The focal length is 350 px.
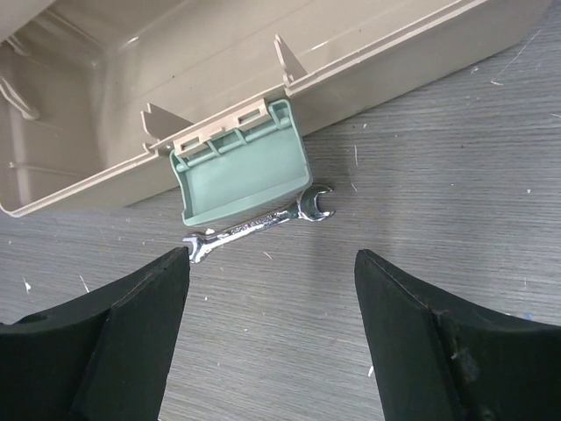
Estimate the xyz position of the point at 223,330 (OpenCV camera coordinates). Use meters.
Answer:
(-0.048, 0.107, 0.317)

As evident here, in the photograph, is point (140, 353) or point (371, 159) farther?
point (371, 159)

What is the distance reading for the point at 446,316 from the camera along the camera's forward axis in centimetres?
7.5

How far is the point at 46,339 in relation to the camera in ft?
0.19

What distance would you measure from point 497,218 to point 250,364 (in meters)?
0.23

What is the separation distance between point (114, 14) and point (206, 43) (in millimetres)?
105

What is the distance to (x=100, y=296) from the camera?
0.09 metres

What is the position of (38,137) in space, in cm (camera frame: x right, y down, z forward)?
(-22.5, -7.3, 32.3)

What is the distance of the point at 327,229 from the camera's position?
286 mm

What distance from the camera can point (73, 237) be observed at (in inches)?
15.91

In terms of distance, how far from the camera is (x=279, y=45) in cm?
19.4

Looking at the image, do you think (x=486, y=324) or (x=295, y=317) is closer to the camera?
(x=486, y=324)

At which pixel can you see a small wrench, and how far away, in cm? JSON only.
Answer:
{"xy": [259, 224], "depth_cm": 30.9}

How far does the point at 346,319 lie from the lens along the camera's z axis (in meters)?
0.28

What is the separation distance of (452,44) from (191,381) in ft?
1.12

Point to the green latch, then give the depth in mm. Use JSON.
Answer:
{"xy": [241, 171], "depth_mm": 217}

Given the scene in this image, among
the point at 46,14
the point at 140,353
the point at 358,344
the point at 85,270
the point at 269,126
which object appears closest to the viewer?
the point at 140,353

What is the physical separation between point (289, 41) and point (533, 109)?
0.649 feet

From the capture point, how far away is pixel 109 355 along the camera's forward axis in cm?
7.9
